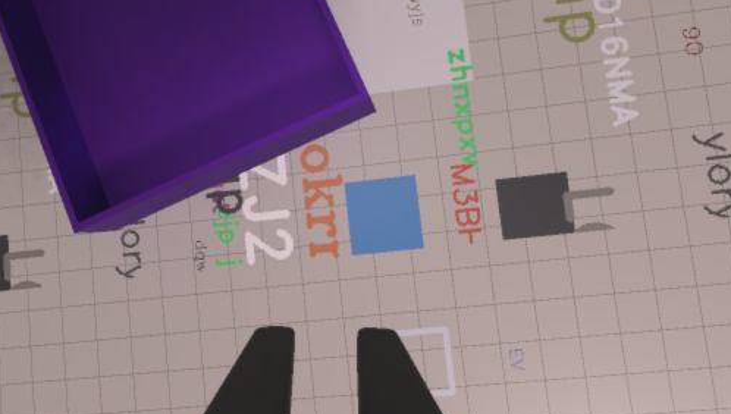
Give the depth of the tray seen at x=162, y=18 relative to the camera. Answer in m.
Approximately 0.297 metres
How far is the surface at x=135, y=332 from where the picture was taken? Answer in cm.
Approximately 30.0 centimetres
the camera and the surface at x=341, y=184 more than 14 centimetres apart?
Yes
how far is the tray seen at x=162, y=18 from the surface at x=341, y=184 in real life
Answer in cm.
Approximately 11.6 centimetres
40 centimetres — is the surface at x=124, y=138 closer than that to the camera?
Yes
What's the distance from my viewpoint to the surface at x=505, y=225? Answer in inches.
Approximately 11.2 inches
